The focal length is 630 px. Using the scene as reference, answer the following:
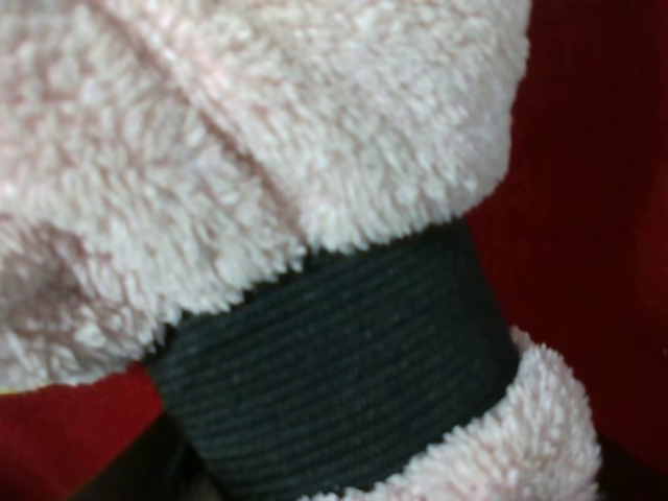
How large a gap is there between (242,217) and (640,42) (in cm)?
15.4

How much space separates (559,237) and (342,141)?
0.437 feet

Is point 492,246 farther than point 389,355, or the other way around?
point 492,246

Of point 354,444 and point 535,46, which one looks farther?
point 535,46

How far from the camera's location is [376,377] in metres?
0.077

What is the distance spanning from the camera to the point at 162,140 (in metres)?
0.071

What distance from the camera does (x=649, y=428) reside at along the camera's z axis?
0.195 meters

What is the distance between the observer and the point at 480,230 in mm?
190

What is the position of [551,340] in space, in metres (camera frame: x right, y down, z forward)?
(0.065, 0.027, 0.193)

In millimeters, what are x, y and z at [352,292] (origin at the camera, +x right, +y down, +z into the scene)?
(2, 5, 76)

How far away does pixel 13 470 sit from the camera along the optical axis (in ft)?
0.685

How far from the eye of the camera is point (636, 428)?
0.640 ft

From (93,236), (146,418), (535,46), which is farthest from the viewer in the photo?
(146,418)

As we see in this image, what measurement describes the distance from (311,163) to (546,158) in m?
0.132

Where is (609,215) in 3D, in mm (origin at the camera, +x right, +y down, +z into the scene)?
(80, -10, 188)

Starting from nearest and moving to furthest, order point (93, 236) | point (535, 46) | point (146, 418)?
point (93, 236), point (535, 46), point (146, 418)

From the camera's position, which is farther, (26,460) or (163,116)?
(26,460)

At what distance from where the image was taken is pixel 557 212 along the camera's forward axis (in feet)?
0.618

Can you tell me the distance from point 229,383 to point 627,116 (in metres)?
0.154

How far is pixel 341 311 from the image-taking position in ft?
0.249

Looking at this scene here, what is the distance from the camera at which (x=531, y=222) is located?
189 mm
